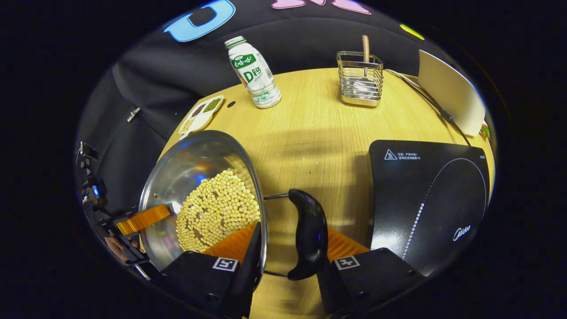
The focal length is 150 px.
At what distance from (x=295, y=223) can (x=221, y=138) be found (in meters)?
0.150

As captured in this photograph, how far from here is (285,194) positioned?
0.177 m

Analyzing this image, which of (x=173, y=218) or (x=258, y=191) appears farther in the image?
(x=173, y=218)

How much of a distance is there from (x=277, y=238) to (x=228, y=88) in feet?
1.917

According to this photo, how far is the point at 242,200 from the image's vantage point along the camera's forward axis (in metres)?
0.181

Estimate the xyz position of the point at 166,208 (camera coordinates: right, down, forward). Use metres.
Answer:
(-0.231, 0.101, 0.195)

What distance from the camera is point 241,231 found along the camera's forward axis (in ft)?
0.372

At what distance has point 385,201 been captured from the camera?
0.091 meters

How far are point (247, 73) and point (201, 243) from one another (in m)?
0.338

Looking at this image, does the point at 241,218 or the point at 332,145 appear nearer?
the point at 241,218

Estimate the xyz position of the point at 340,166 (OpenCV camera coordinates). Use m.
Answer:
(0.073, 0.005, 0.175)

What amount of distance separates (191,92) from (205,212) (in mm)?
622

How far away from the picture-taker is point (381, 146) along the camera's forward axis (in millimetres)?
116

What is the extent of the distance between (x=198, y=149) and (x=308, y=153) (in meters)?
0.170

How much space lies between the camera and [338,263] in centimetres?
5.7

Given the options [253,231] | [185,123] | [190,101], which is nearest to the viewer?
[253,231]

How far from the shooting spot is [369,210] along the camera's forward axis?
0.135m

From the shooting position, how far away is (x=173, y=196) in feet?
0.685

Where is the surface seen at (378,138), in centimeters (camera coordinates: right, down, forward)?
(14.0, -4.1, 17.5)

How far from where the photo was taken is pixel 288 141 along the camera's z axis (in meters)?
0.224

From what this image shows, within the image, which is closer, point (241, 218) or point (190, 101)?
point (241, 218)

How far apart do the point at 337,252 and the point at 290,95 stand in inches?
13.27

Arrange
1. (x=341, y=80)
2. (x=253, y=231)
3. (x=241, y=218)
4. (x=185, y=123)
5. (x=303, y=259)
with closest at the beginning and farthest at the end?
1. (x=303, y=259)
2. (x=253, y=231)
3. (x=241, y=218)
4. (x=341, y=80)
5. (x=185, y=123)
